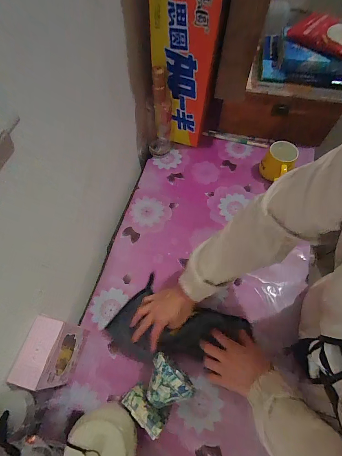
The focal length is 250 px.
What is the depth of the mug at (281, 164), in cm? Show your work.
Edges: (290, 142), (268, 181)
Actual size ≈ 13.7 cm
Size in pixels = √((290 − 268)² + (181 − 142)²) = 45 px
Depth = focal length × actual size / size in pixels = 250 × 13.7 / 45 = 76.1 cm
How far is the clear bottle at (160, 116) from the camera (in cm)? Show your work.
Edges: (161, 66), (160, 156)
Actual size ≈ 25.0 cm
Size in pixels = √((161 − 160)² + (156 − 66)²) = 90 px
Depth = focal length × actual size / size in pixels = 250 × 25.0 / 90 = 69.4 cm
